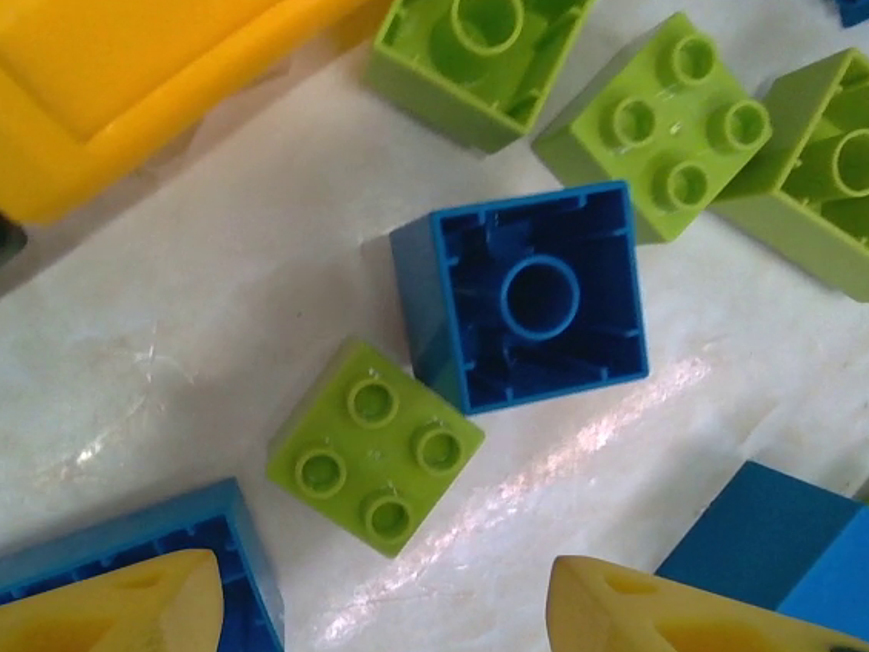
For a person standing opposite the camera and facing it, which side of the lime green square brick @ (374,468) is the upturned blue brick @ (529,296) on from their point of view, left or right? Left
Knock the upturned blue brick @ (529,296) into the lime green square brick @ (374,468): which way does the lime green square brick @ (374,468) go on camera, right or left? Left
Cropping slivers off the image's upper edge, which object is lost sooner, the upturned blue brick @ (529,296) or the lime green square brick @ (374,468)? The upturned blue brick
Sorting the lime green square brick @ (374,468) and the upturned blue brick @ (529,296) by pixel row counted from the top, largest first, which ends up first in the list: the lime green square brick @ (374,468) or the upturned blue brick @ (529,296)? The lime green square brick
